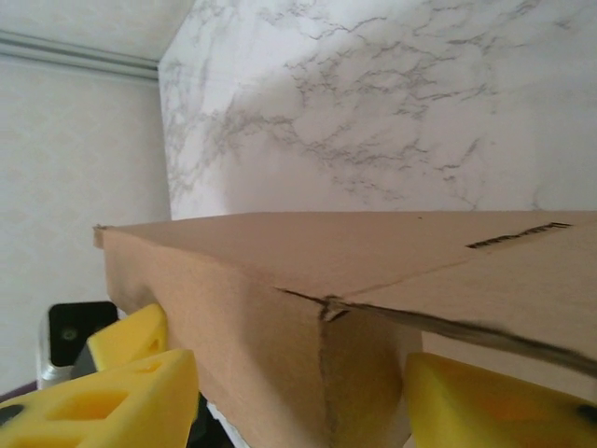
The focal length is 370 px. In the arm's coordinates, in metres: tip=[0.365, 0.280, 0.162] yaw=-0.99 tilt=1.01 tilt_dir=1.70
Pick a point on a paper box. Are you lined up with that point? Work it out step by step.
Paper box: pixel (280, 289)
Going straight down, the gripper lands at: (300, 368)
Gap right in the picture ≈ 0.008 m, ignoring height (the point only appears left of the landing spot because of the viewpoint)
Gap up in the picture ≈ 0.023 m
Picture right, in the arm's axes = (cos(yaw), sin(yaw)) = (cos(-0.99), sin(-0.99)) = (0.549, -0.836)
Picture up, in the arm's axes = (-sin(yaw), cos(yaw)) = (0.836, 0.549)
Move = gap right · picture right + gap up · picture up = 0.008 · (0.549, -0.836) + 0.023 · (0.836, 0.549) = (0.024, 0.006) m
New position = tip + move = (0.365, 0.280) + (0.024, 0.006) = (0.389, 0.286) m
Length of the move = √(0.024² + 0.006²) = 0.025 m
Lined up (within 0.02 m)? 0.025 ≥ 0.02, so no
